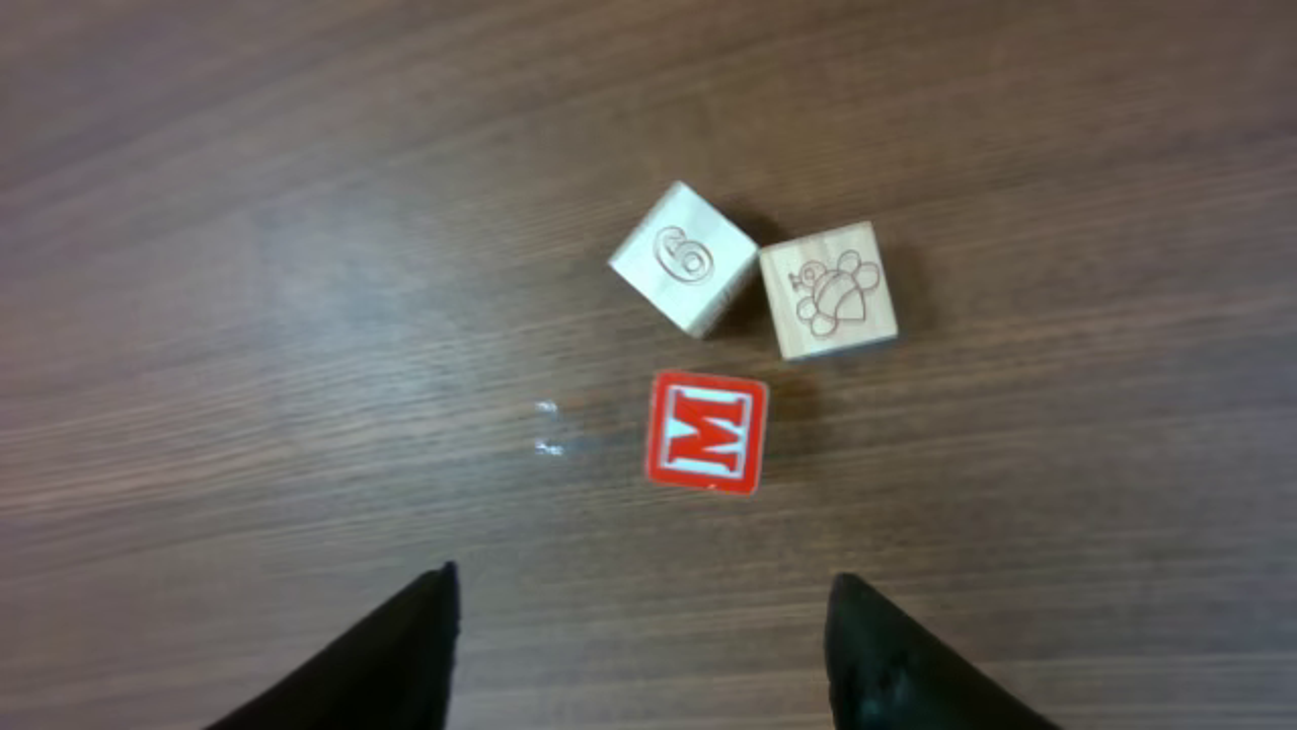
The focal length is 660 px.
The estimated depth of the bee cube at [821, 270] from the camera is 0.171 m.
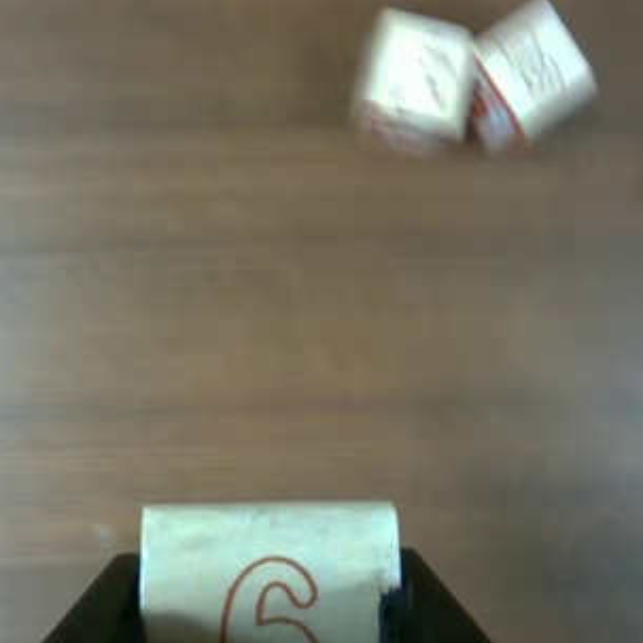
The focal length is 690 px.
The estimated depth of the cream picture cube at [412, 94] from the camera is 0.219 m.
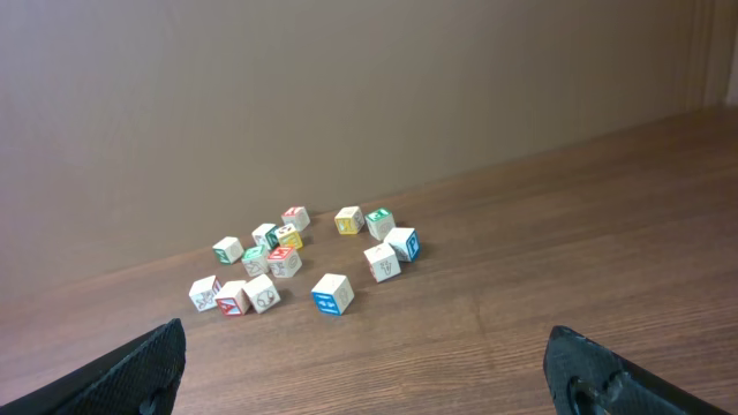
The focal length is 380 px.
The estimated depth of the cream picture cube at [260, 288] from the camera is 0.437 m.
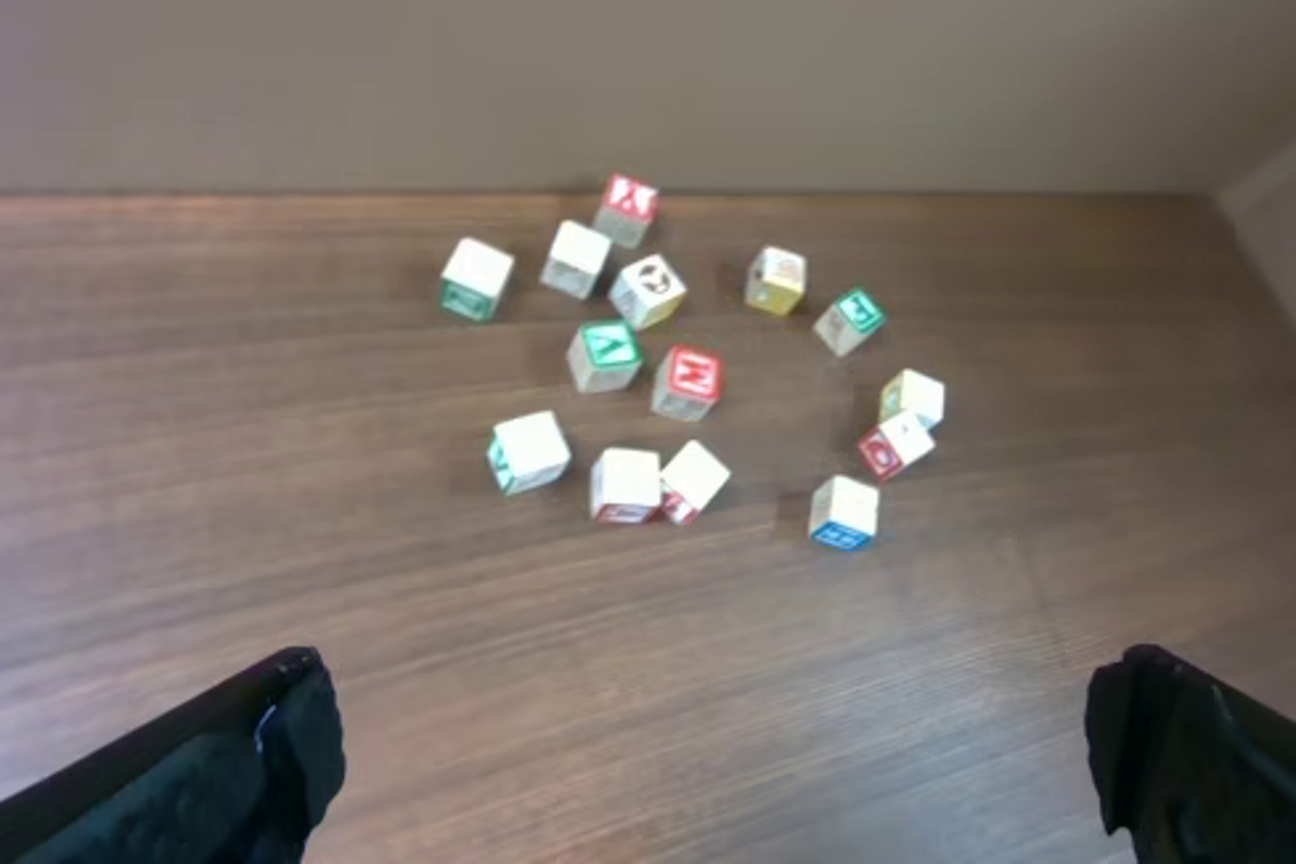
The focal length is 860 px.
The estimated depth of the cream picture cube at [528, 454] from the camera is 0.437 m.
